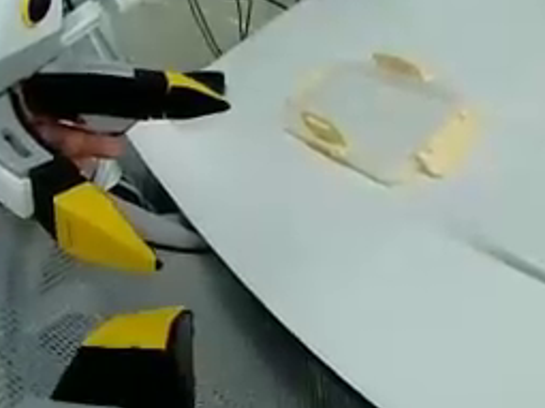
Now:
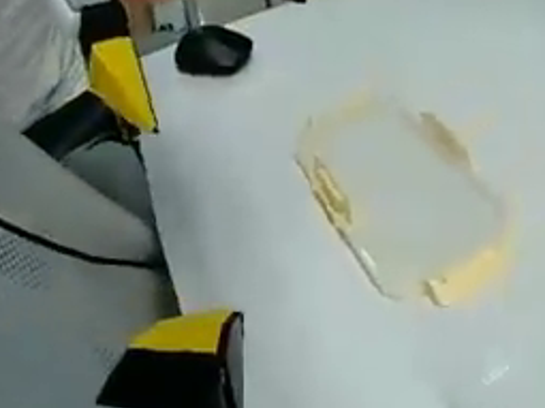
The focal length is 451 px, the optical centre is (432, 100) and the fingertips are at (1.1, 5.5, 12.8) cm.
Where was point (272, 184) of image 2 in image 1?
[272, 155]
